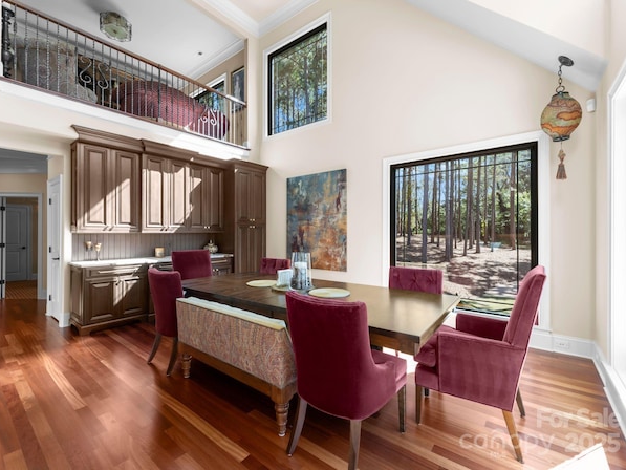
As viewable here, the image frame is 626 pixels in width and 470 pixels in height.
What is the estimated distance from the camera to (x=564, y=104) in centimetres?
290

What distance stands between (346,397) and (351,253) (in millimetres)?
3222

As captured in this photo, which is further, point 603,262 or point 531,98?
point 531,98

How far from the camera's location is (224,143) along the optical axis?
5.62 m

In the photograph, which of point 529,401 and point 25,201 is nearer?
point 529,401

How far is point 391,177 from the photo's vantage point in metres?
4.37

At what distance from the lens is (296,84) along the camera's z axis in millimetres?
5680

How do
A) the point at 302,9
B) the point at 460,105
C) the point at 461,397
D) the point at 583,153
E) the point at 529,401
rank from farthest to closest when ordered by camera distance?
the point at 302,9 > the point at 460,105 > the point at 583,153 > the point at 529,401 > the point at 461,397

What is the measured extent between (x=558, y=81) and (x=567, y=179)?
1.01 metres

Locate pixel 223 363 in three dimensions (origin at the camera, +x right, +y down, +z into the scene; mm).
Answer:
(-671, 965, 2273)

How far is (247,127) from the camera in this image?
19.9 feet

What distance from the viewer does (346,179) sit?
15.6 ft

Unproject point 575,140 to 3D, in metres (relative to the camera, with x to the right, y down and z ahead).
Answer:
(2.65, -0.96, 3.10)

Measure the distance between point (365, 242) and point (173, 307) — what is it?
279 cm

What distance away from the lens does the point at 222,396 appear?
237 cm

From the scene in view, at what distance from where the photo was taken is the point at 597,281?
2.96 metres

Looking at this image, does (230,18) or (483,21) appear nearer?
(483,21)

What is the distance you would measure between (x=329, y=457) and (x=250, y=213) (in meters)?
4.48

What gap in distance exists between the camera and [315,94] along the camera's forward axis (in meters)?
5.34

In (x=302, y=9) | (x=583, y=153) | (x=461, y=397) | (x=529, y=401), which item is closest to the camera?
(x=461, y=397)

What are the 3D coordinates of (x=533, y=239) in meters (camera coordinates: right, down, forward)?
(2.40, 0.05, 3.35)

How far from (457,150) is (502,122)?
1.73 ft

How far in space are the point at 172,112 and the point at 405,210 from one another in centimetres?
425
